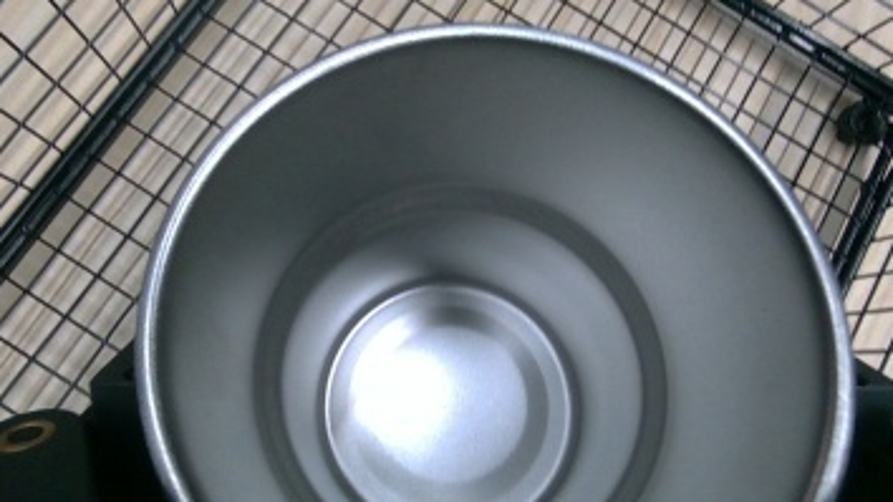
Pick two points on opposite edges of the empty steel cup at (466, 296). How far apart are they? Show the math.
True size ≈ 7.0 cm
Opposite edges: (145, 294), (838, 299)
Size in the image = √((838 − 145)² + (299 − 294)²) = 693 px
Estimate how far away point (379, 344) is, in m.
0.10
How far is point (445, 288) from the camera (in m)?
0.10
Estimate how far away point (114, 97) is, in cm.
15.9
